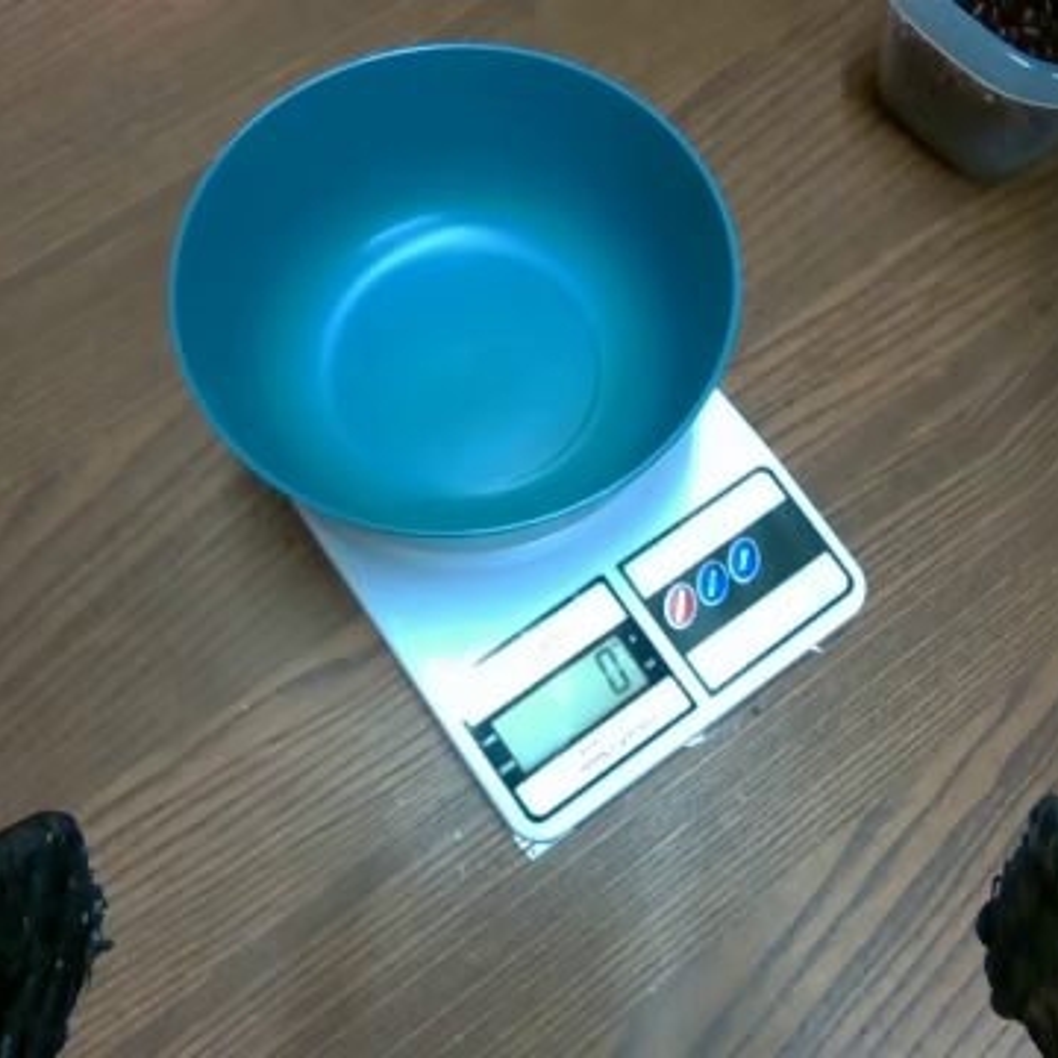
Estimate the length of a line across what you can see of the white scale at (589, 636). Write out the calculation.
Actual span ~ 15.1 cm
Edge pixels: (418, 685), (766, 444)
Apparent span = sqrt((766 - 418)**2 + (685 - 444)**2) = 423 px
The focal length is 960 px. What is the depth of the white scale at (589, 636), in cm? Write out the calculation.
Distance = focal length * actual span / apparent span = 960 * 15.1 / 423 = 34.3 cm
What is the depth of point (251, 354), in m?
0.311
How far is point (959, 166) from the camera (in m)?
0.416
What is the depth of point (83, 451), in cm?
36.8
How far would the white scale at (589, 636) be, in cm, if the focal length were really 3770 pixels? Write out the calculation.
Distance = focal length * actual span / apparent span = 3770 * 15.1 / 423 = 134.6 cm
